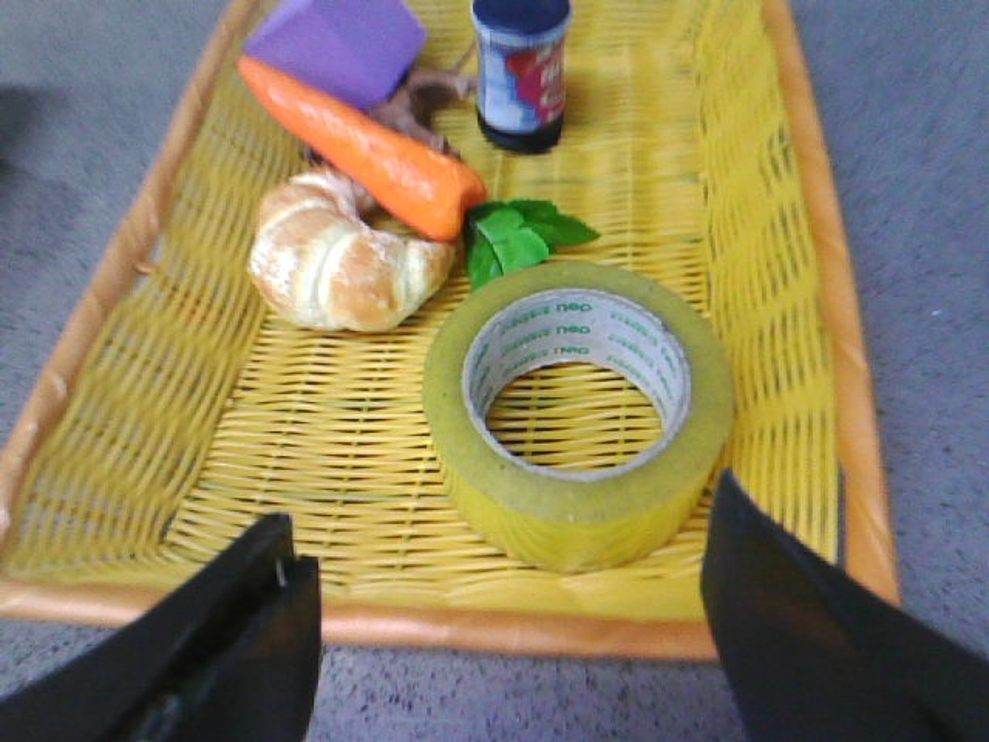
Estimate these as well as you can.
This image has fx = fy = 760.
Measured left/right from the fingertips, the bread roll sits 7 centimetres to the left.
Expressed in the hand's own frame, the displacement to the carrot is 4 centimetres to the left, 2 centimetres up and 26 centimetres forward.
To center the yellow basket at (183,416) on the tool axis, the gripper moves 13 centimetres to the left and 7 centimetres down.
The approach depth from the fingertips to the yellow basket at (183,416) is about 19 centimetres.
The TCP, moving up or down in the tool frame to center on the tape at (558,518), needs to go 6 centimetres down.
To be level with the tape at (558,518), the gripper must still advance 11 centimetres.
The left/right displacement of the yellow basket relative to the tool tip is 13 centimetres to the left.
